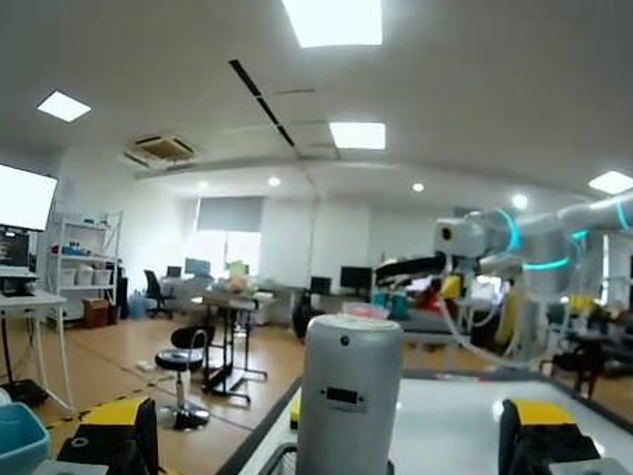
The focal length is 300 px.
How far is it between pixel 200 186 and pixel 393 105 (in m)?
3.71

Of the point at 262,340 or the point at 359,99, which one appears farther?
the point at 262,340

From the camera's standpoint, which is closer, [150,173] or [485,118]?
[485,118]

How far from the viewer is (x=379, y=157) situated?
12.639 feet

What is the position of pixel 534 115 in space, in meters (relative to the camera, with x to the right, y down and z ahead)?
(2.031, -1.263, 2.093)

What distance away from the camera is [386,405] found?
0.12m

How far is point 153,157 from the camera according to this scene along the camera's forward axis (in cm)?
395.7

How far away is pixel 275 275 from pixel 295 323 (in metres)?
0.88

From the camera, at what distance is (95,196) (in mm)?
3721

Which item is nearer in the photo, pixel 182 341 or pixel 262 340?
pixel 182 341

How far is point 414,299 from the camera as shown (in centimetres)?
417.1

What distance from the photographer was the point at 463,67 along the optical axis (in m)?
1.84

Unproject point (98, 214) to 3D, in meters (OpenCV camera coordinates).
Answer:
(-3.467, -0.491, 3.786)

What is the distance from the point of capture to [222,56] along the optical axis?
198.7cm

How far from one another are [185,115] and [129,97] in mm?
713

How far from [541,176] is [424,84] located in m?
2.51

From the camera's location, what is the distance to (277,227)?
501.6 centimetres
